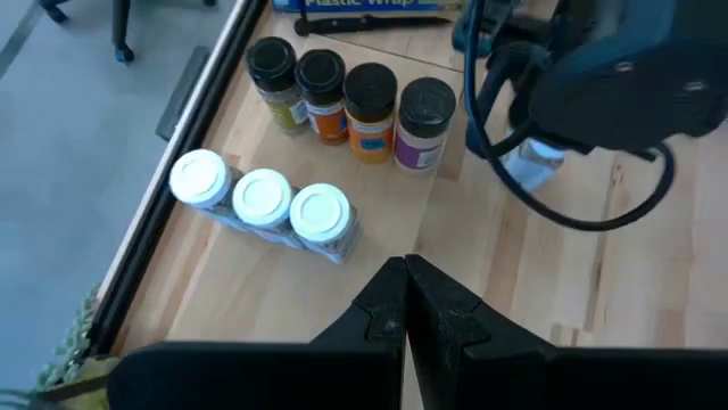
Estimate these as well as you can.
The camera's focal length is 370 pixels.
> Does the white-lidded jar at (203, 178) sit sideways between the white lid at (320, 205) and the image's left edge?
yes
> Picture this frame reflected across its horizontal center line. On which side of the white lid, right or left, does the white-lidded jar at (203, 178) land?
left
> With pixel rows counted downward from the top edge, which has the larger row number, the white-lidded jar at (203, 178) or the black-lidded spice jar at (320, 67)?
the white-lidded jar
